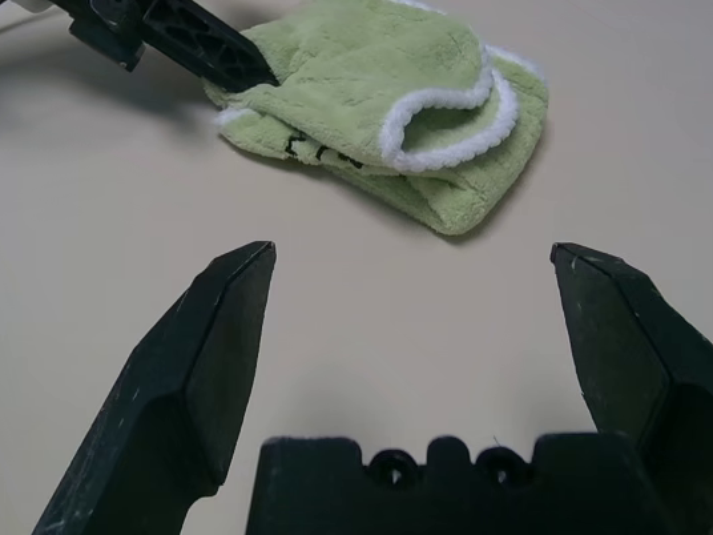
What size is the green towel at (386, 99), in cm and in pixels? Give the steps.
Actual size ≈ 15.1 cm
Endpoints: (257, 45), (528, 159)
Size in pixels = sqrt((528 - 257)^2 + (159 - 45)^2) = 294 px
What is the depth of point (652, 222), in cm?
26.3
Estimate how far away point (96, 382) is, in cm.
17.3
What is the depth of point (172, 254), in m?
0.21
